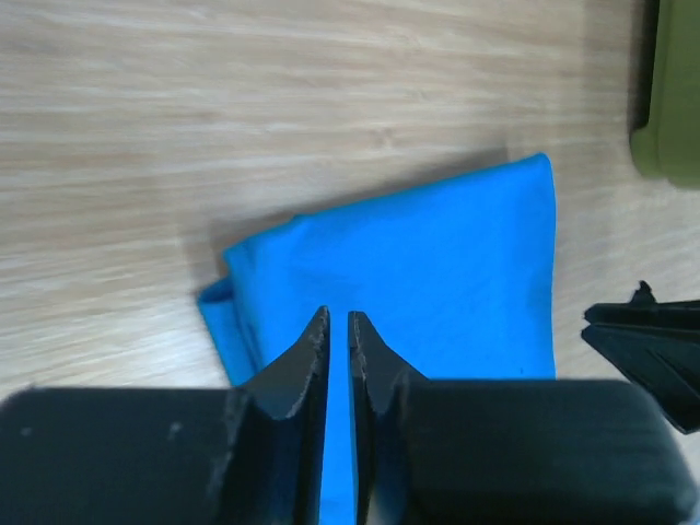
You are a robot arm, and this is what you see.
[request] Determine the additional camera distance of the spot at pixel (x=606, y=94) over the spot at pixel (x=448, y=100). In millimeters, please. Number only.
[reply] 85
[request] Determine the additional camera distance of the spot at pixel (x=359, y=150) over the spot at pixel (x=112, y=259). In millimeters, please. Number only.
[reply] 55
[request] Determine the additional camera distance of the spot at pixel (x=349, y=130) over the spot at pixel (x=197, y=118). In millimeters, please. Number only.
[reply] 42
